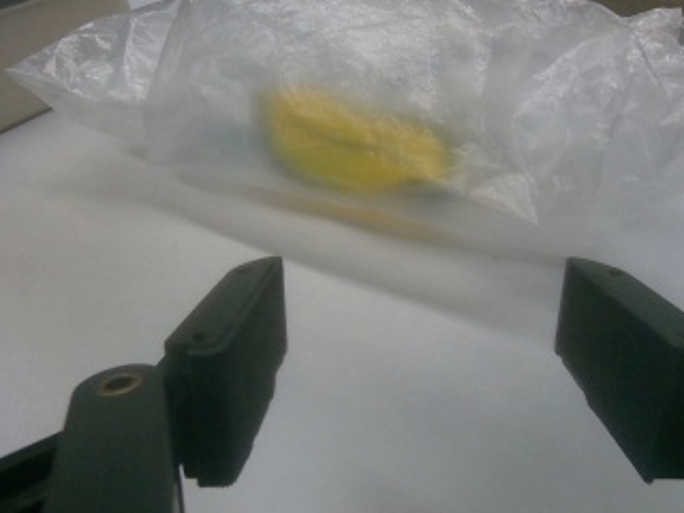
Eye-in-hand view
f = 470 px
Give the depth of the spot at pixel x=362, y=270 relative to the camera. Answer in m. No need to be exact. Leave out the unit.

0.24

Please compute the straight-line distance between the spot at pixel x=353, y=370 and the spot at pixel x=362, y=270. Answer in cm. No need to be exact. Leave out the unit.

6

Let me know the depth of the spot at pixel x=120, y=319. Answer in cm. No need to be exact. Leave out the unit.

23

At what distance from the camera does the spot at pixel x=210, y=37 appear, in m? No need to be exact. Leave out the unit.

0.23

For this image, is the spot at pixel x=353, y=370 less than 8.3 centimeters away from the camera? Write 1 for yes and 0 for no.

0

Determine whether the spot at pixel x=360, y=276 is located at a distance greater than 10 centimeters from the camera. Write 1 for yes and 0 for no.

1

